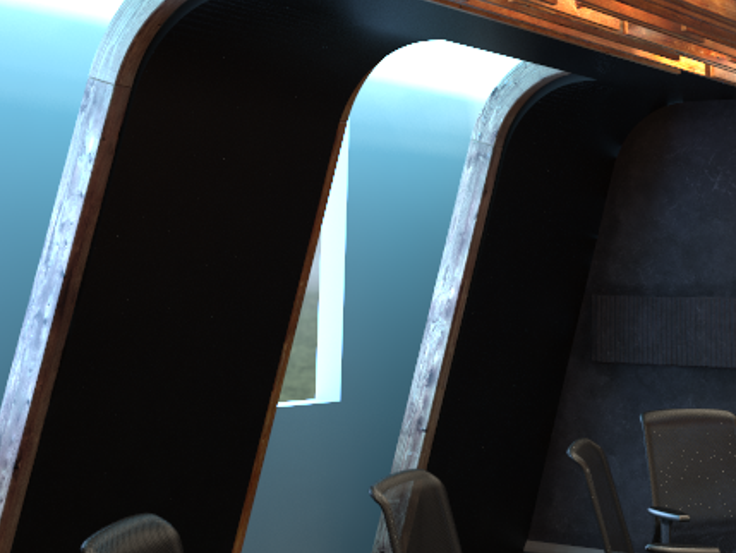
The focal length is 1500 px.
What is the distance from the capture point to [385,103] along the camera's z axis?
415 inches

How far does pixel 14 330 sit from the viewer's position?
7.93m

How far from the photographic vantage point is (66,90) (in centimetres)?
811

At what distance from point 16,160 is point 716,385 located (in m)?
4.98

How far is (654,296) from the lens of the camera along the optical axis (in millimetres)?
10607

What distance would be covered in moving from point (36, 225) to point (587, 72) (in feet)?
10.6

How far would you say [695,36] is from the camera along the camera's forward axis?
22.0ft

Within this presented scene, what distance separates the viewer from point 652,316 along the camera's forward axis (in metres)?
10.6

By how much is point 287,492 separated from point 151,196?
316 centimetres

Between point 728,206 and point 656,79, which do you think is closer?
point 656,79

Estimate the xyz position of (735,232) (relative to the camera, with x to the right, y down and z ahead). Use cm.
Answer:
(247, -28, 1026)

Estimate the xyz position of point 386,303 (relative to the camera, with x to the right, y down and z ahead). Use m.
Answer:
(0.13, 0.17, 10.61)

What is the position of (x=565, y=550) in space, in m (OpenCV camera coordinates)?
(1.36, 1.82, 11.00)

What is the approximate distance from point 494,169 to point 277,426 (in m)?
2.04

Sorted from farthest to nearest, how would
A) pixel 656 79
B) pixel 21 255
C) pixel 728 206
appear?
pixel 728 206 → pixel 656 79 → pixel 21 255

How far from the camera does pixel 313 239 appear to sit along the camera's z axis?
8.24 meters

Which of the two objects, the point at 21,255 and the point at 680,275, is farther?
the point at 680,275

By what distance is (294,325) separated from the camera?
833 cm

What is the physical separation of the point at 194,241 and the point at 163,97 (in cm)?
80

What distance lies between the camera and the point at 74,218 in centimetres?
686

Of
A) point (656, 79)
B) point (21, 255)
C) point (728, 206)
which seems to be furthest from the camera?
point (728, 206)

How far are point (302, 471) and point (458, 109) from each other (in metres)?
2.98
